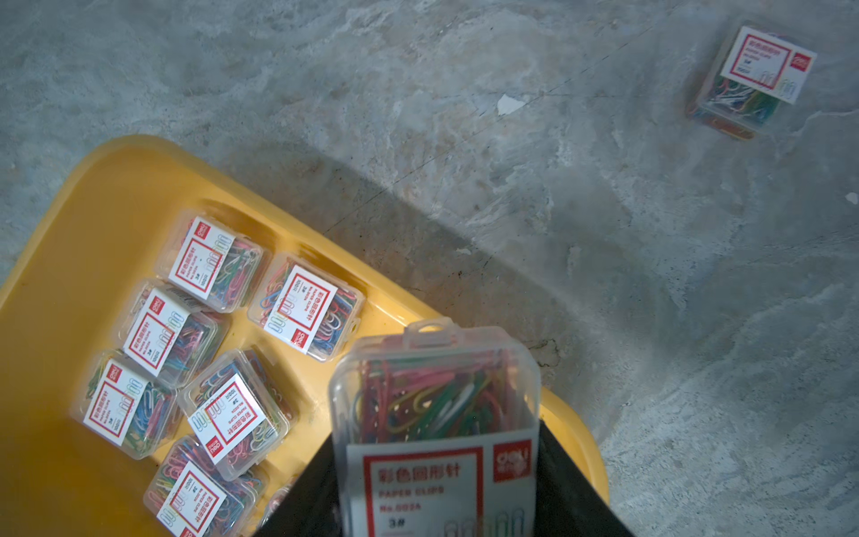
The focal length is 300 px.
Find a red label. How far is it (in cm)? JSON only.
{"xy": [511, 455], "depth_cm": 8.0}
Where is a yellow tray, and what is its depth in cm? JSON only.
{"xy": [129, 180], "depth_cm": 19.9}
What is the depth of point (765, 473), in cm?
20.6
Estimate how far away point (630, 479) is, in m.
0.21
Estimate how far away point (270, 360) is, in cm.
23.3
